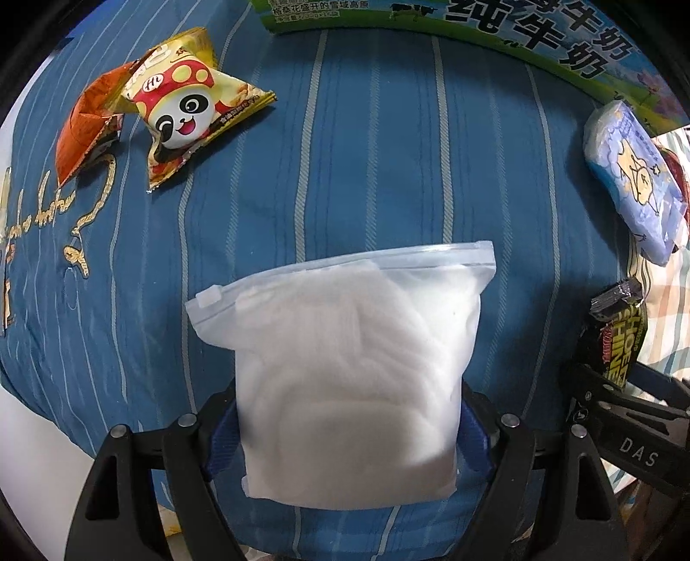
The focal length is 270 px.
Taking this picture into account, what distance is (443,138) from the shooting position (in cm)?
10.3

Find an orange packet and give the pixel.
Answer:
(86, 129)

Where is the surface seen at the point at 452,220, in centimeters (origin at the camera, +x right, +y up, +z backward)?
(4.7, 3.3, -10.8)

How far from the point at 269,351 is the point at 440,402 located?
58mm

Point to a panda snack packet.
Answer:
[189,108]

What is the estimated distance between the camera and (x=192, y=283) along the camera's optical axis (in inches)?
4.61

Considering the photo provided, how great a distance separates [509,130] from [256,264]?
145 millimetres

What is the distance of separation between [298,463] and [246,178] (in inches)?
4.80

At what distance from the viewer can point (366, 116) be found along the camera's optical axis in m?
0.10

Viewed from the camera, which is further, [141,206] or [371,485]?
[141,206]

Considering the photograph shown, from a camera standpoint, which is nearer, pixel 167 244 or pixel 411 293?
pixel 411 293

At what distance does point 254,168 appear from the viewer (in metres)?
0.11

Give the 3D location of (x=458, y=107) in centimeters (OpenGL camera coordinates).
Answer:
(5.7, 9.4, -9.9)

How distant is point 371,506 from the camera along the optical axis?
73 mm

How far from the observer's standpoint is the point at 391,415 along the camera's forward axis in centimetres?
7.7

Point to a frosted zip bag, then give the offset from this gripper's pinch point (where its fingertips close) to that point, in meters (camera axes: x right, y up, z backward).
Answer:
(345, 353), offset (0.000, 0.017, 0.049)

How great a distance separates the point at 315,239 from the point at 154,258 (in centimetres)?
9.3

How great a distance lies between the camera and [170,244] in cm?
11.7

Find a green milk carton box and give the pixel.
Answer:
(431, 26)

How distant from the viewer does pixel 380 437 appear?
7.7cm

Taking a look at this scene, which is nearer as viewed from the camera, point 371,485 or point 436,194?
point 371,485

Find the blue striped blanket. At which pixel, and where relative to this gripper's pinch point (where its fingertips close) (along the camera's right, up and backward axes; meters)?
(367,151), offset (0.010, 0.099, 0.024)
